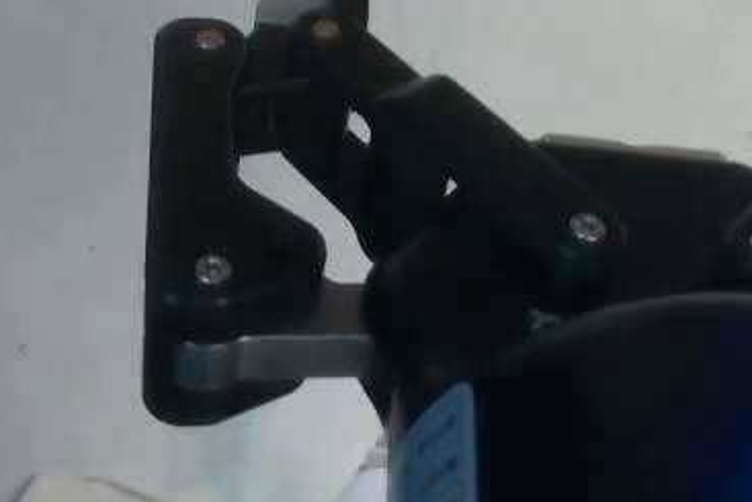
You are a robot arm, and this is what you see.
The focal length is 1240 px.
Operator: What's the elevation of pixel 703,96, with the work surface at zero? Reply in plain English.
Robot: Measured up from the work surface, pixel 703,96 is at 0.0 cm.
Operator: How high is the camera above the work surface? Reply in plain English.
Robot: The lens's height over the work surface is 45.4 cm.
